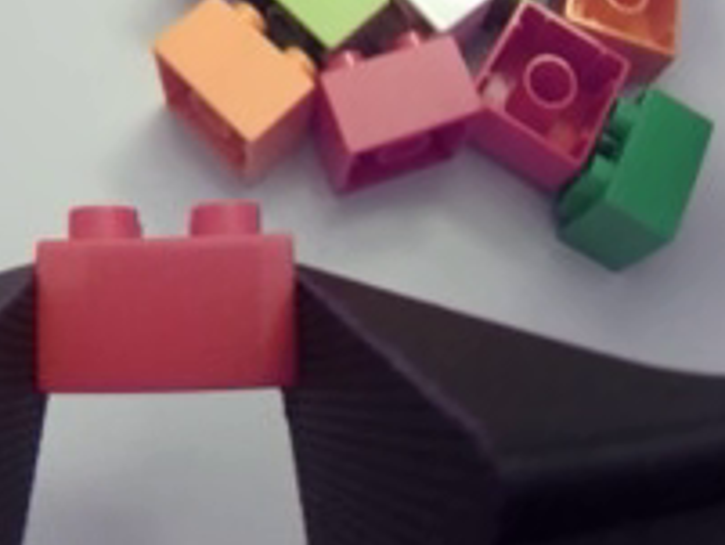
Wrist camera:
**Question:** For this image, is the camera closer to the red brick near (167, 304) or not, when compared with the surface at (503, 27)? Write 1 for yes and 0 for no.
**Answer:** 1

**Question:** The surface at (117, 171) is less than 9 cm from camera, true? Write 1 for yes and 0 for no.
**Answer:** 0

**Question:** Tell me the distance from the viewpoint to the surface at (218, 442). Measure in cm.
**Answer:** 18.1 cm

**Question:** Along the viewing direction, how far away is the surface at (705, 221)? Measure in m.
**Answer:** 0.206 m

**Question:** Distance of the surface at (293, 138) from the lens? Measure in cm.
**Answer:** 18.9 cm

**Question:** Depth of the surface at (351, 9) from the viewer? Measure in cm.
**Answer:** 17.2 cm

